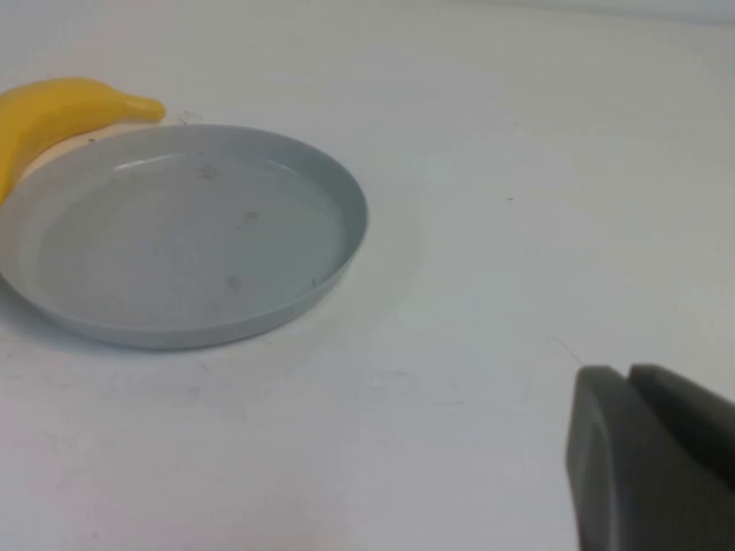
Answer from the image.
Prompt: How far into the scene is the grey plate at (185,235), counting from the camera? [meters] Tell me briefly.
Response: From the lens, the grey plate at (185,235) is about 0.361 m away.

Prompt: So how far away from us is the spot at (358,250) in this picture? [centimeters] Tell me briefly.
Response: The spot at (358,250) sits 34.6 cm from the camera.

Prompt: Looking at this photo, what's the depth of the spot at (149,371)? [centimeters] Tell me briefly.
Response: The spot at (149,371) lies at roughly 29.0 cm from the camera.

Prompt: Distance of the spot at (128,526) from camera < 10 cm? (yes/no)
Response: No.

